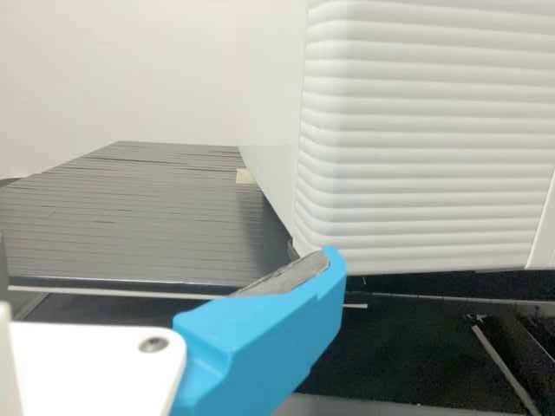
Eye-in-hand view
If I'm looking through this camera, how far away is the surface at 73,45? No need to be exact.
0.74 m
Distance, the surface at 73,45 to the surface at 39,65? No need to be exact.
0.08 m
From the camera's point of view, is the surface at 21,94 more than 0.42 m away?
yes
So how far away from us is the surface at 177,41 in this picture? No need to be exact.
0.74 m
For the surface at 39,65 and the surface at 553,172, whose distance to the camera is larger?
the surface at 39,65
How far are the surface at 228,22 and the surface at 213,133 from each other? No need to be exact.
0.21 m
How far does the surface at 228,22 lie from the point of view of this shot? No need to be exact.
0.73 m
